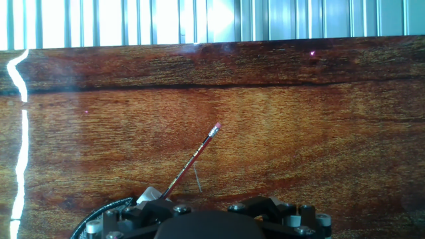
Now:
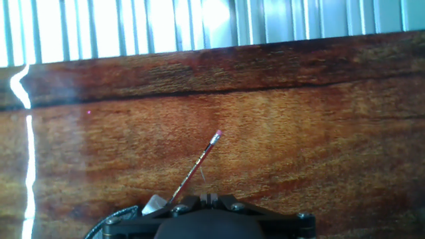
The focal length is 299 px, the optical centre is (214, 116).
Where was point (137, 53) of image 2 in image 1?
[139, 44]
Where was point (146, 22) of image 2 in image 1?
[150, 15]
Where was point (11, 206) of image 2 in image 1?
[2, 194]
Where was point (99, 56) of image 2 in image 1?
[100, 44]
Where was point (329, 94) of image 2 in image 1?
[328, 94]
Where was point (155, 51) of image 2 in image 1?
[157, 42]
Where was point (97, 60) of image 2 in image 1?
[98, 49]
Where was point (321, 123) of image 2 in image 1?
[320, 122]
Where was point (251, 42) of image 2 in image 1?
[253, 39]
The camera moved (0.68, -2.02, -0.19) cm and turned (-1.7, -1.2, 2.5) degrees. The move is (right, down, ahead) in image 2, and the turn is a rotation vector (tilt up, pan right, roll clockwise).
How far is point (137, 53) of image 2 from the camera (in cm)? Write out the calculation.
In image 1: (139, 44)
Lens distortion: small
Without the rotation = (139, 44) rotated by (1.7, 1.2, -2.5) degrees = (142, 38)
Shift in y = 38 − 53 = -15 px
Pixels from centre = 38 − 116 = -78 px
Depth = (focal length × move down − pixels from centre × move ahead) ÷ shift = (299 × (-2.02) − (-78) × (-0.19)) ÷ (-15) = (-603.98 − 14.82) ÷ (-15) = -618.8 ÷ (-15) = 41.3 cm
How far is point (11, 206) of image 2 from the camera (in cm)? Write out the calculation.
In image 1: (2, 194)
Lens distortion: small
Without the rotation = (2, 194) rotated by (1.7, 1.2, -2.5) degrees = (16, 192)
Shift in y = 192 − 206 = -14 px
Pixels from centre = 192 − 116 = 76 px
Depth = (focal length × move down − pixels from centre × move ahead) ÷ shift = (299 × (-2.02) − 76 × (-0.19)) ÷ (-14) = (-603.98 − (-14.44)) ÷ (-14) = -589.54 ÷ (-14) = 42.1 cm
